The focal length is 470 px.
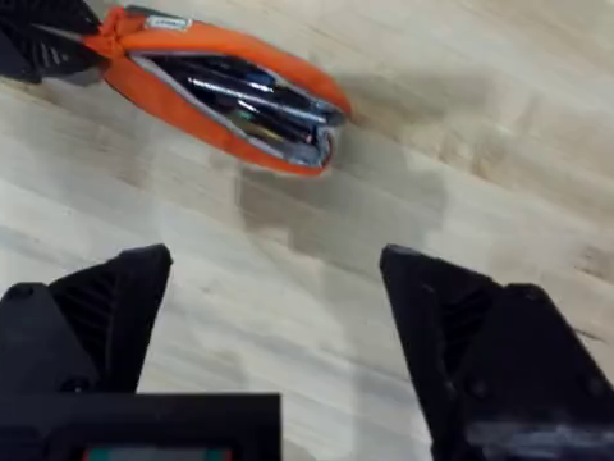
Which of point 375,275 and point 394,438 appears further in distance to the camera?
point 394,438

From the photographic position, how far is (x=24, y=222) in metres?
0.461

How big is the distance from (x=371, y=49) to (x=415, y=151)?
103mm

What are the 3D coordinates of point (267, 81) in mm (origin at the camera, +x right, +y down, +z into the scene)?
(-33, -126, 392)

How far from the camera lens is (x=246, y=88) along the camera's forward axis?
15.47 inches

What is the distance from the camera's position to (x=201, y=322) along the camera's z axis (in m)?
0.490

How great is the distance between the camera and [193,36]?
364 mm

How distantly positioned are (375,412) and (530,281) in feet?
0.695

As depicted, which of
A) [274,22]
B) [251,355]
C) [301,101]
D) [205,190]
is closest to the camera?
[301,101]

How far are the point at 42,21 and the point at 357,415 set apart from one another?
473 mm

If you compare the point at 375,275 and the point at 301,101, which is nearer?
the point at 301,101

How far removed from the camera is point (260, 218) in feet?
1.530

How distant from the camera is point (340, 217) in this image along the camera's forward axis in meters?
0.468

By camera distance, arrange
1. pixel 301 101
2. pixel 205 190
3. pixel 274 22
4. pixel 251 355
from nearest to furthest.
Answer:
pixel 301 101
pixel 274 22
pixel 205 190
pixel 251 355

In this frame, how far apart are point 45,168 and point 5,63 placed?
0.151m

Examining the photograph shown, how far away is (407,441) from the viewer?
1.724ft

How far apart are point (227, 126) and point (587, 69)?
1.084 ft

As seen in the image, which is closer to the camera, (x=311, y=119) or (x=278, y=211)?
(x=311, y=119)

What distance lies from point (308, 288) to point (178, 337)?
15.0cm

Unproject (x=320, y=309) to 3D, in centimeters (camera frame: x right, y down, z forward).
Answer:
(1.3, 8.2, 48.9)

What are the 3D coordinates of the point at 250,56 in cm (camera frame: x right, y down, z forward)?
(-4.7, -14.1, 37.6)

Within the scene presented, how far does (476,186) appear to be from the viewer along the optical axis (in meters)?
0.464

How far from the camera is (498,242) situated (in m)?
0.477
